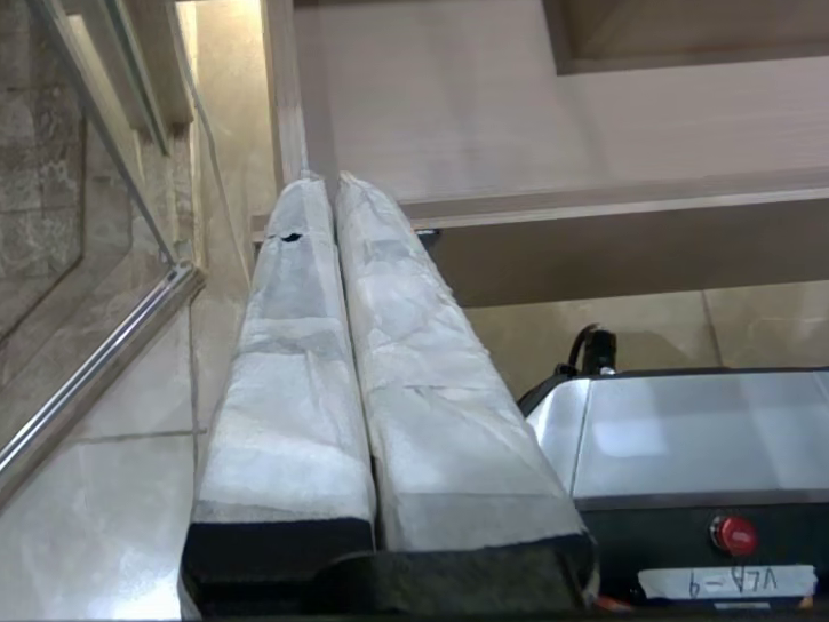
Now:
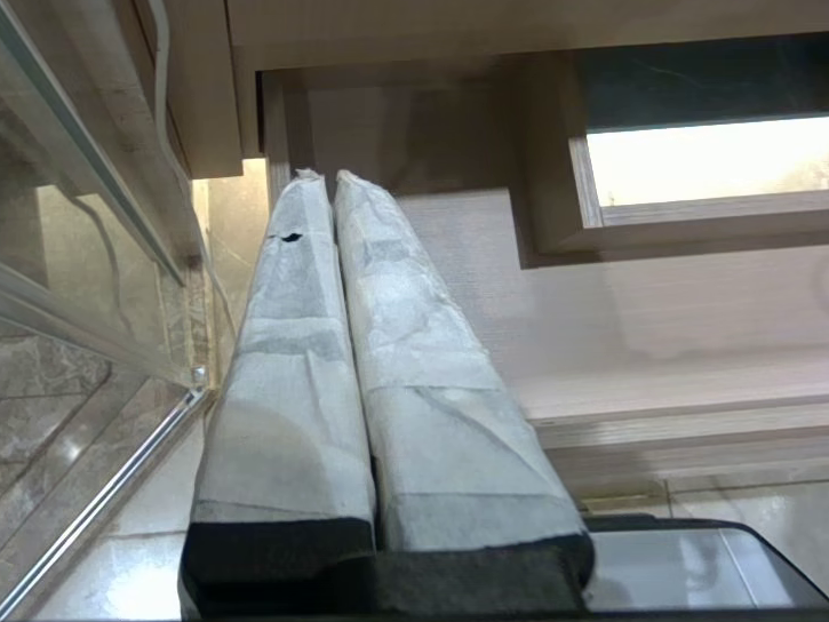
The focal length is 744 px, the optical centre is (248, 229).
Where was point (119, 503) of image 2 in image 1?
[89, 398]
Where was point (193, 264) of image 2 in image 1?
[178, 132]
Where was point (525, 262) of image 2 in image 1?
[562, 67]
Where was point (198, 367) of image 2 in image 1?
[182, 242]
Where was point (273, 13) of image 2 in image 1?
out of view
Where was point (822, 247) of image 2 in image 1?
out of view
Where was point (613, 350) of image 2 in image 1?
[670, 165]
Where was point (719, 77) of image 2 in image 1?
out of view
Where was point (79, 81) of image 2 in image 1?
out of view
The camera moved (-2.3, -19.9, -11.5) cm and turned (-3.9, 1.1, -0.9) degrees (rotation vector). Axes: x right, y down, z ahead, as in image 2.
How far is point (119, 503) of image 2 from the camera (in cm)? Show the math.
In image 1: (89, 398)
Lens distortion: small
With the camera's turn undone = (89, 398) rotated by (3.9, -1.1, 0.9) degrees = (74, 343)
Parallax in y = 343 − 503 = -160 px
Pixels from centre = 343 − 229 = 114 px
Depth = (focal length × move down − pixels from centre × move ahead) ÷ parallax = (744 × (-19.9) − 114 × (-11.5)) ÷ (-160) = (-14805.6 − (-1311)) ÷ (-160) = -13494.6 ÷ (-160) = 84.3 cm
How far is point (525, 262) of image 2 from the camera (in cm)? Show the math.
In image 1: (562, 67)
Lens distortion: small
With the camera's turn undone = (562, 67) rotated by (3.9, -1.1, 0.9) degrees = (553, 20)
Parallax in y = 20 − 262 = -242 px
Pixels from centre = 20 − 229 = -209 px
Depth = (focal length × move down − pixels from centre × move ahead) ÷ parallax = (744 × (-19.9) − (-209) × (-11.5)) ÷ (-242) = (-14805.6 − 2403.5) ÷ (-242) = -17209.1 ÷ (-242) = 71.1 cm
